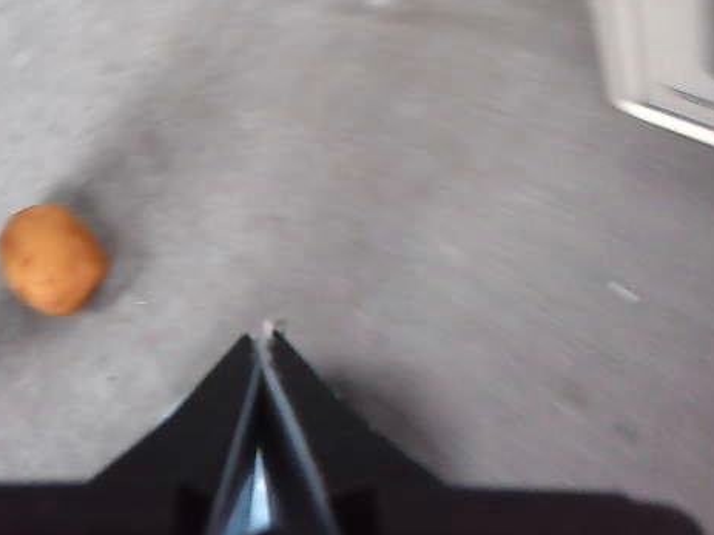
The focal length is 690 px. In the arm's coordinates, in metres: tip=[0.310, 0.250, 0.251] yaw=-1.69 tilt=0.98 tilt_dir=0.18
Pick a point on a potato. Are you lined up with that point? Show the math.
Potato: pixel (54, 262)
Where the gripper would land if it went straight down: (473, 519)
Gap right in the picture ≈ -0.227 m
Gap up in the picture ≈ 0.153 m
Picture right, in the arm's axes = (cos(yaw), sin(yaw)) = (cos(-1.69), sin(-1.69)) = (-0.119, -0.993)
Picture up, in the arm's axes = (-sin(yaw), cos(yaw)) = (0.993, -0.119)
Move = gap right × picture right + gap up × picture up = -0.227 × (-0.119, -0.993) + 0.153 × (0.993, -0.119) = (0.179, 0.207) m
Target = tip + move = (0.310, 0.250) + (0.179, 0.207) = (0.489, 0.457) m
Length of the move = √(0.179² + 0.207²) = 0.274 m
Lined up (within 0.02 m)? 0.274 ≥ 0.02, so no
